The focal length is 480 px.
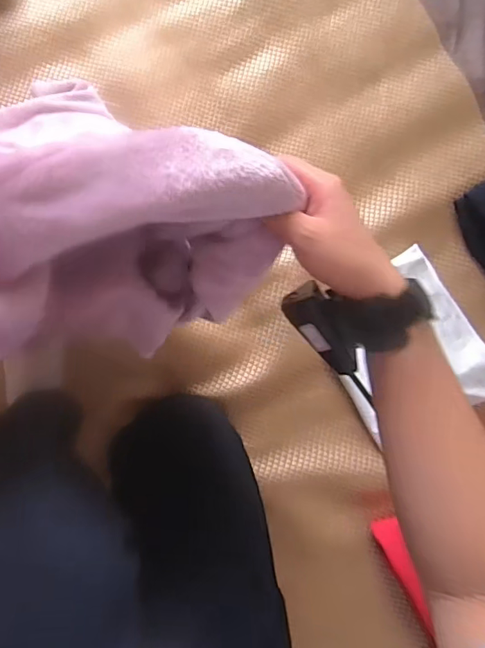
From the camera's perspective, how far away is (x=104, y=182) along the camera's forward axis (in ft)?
0.78

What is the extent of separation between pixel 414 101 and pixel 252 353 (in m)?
0.40

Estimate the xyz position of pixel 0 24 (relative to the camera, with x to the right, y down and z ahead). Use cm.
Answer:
(-32.1, -39.9, 53.2)

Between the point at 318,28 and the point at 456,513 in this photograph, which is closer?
the point at 456,513

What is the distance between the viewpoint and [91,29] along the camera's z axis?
0.56m

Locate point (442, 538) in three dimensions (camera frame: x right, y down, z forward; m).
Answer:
(0.115, 0.124, 0.345)

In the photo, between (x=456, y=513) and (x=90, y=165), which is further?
(x=456, y=513)

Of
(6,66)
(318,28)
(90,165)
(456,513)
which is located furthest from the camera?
(318,28)

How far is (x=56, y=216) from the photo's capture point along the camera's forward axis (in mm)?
231

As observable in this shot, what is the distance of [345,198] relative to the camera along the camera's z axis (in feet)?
1.07

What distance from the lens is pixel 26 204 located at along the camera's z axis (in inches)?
8.74

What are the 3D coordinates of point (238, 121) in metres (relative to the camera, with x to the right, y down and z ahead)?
(-0.010, -0.275, 0.612)

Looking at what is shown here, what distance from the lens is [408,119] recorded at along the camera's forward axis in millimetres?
651

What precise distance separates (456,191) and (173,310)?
44.0cm

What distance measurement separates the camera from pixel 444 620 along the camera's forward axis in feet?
1.14

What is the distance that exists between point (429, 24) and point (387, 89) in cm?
11.5

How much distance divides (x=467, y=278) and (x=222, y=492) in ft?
1.37

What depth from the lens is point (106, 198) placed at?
239 millimetres

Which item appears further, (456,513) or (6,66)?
(6,66)

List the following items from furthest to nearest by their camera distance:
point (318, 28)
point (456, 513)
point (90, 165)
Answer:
point (318, 28) > point (456, 513) > point (90, 165)

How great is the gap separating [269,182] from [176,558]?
410mm

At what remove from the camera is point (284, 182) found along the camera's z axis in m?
0.29

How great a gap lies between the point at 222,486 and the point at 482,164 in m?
0.53
